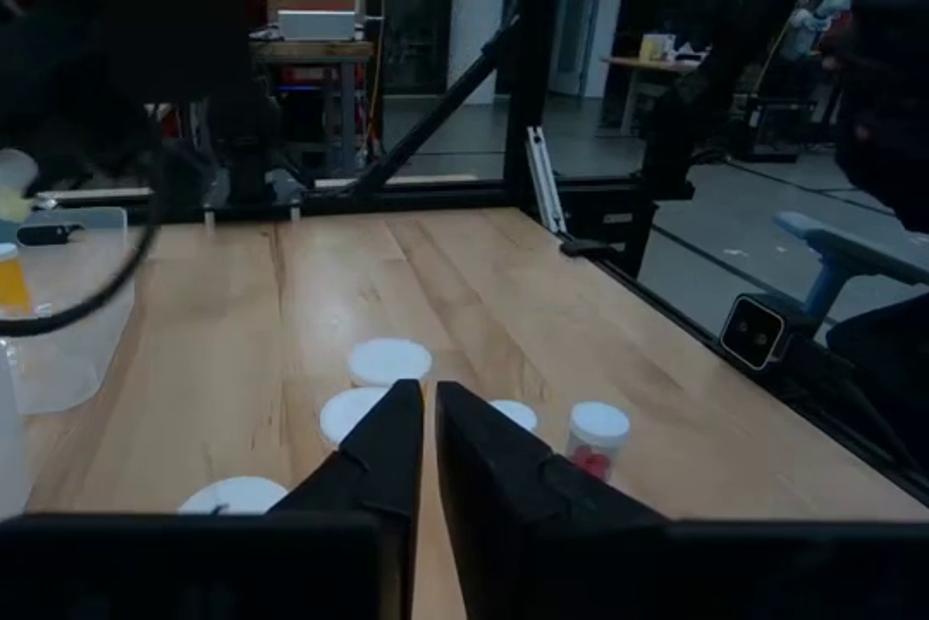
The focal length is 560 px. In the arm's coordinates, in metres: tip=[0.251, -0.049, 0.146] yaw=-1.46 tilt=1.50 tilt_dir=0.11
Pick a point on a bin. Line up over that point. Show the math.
Bin: pixel (64, 352)
Going straight down, the gripper lands: below the picture
Error right in the picture: about -0.251 m
Error up in the picture: about 0.276 m
Picture right, in the arm's axes = (cos(yaw), sin(yaw)) = (cos(-1.46), sin(-1.46)) = (0.111, -0.994)
Picture up, in the arm's axes = (-sin(yaw), cos(yaw)) = (0.994, 0.111)
Move = error right * picture right + error up * picture up = -0.251 * (0.111, -0.994) + 0.276 * (0.994, 0.111) = (0.246, 0.280) m
Target = tip + move = (0.251, -0.049) + (0.246, 0.280) = (0.497, 0.231) m
Length of the move = sqrt(0.246^2 + 0.280^2) = 0.373 m
Already lined up (within 0.02 m)? 0.373 >= 0.02, so no
